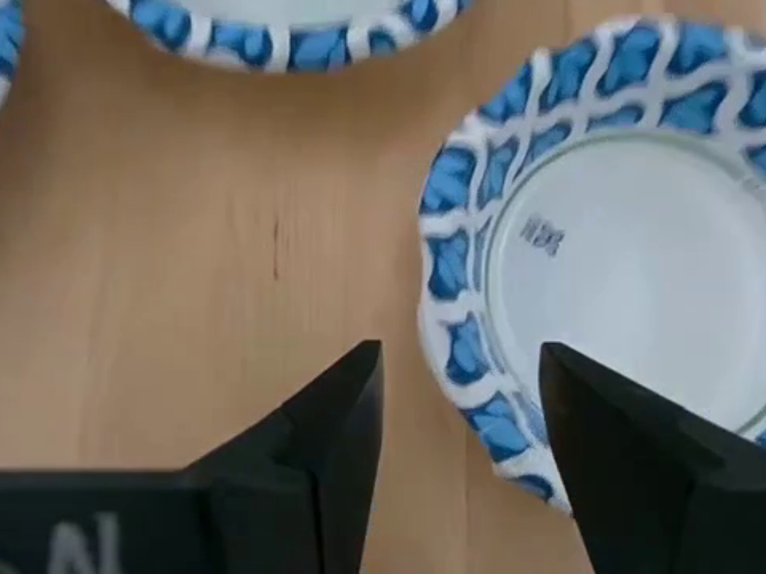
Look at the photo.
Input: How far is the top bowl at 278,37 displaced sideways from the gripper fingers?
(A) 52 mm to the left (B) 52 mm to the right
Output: A
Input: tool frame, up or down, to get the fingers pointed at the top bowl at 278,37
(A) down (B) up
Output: B
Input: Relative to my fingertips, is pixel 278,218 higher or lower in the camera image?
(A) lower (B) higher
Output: B
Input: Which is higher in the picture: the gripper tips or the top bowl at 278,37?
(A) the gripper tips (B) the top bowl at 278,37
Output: B
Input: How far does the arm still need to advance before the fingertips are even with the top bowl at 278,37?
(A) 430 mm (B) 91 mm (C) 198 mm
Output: B
